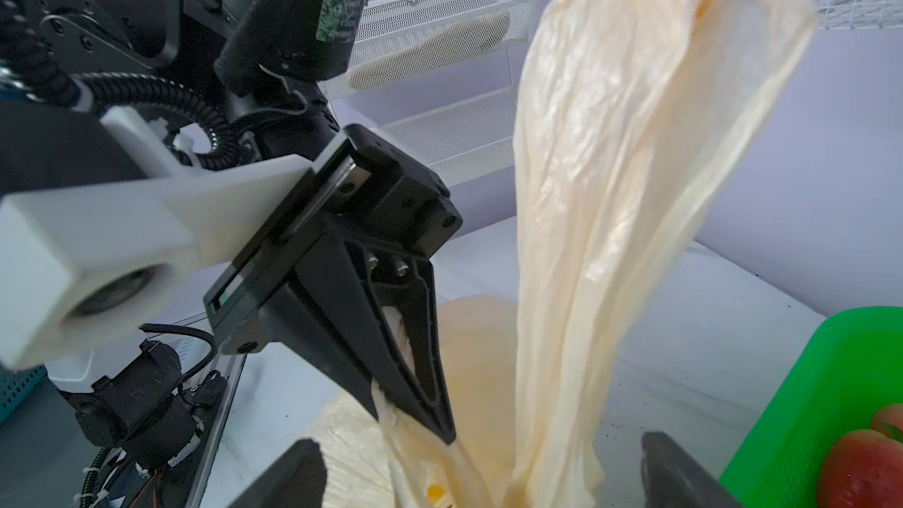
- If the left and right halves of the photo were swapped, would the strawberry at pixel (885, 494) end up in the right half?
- no
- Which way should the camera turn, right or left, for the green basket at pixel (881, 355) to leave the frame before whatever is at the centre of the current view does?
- left
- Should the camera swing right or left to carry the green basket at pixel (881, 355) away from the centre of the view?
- left
